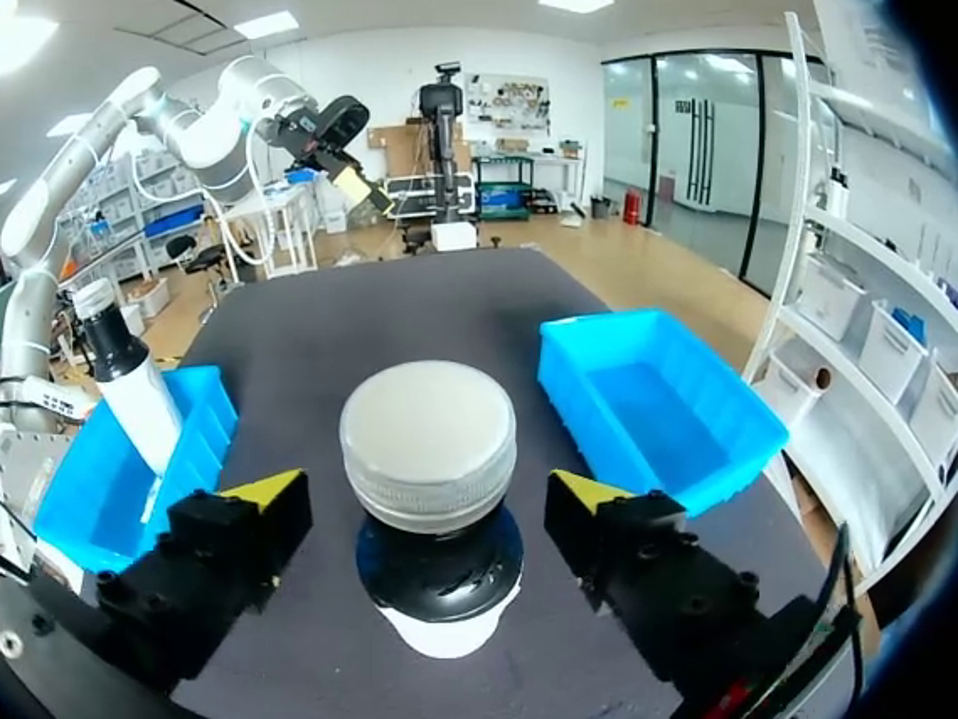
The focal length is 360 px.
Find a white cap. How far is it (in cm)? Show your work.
Position in the image: (426, 428)
Edges: (344, 451), (514, 443)
Apparent span = √((514 - 344)² + (451 - 443)²) = 170 px
Actual span ≈ 3.8 cm
Distance = focal length · actual span / apparent span = 360 · 3.8 / 170 = 8.0 cm
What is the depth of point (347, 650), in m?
0.16
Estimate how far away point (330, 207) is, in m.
3.74
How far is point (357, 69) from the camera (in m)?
3.17
